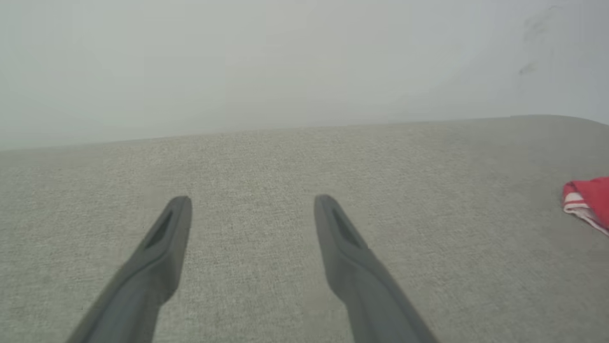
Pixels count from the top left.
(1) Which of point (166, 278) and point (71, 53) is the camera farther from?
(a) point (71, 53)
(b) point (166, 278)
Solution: a
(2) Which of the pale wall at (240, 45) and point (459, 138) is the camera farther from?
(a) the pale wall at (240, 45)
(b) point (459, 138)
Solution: a
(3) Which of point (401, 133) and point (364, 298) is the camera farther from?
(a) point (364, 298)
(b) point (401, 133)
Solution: b
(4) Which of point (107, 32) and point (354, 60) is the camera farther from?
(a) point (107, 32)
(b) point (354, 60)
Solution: b
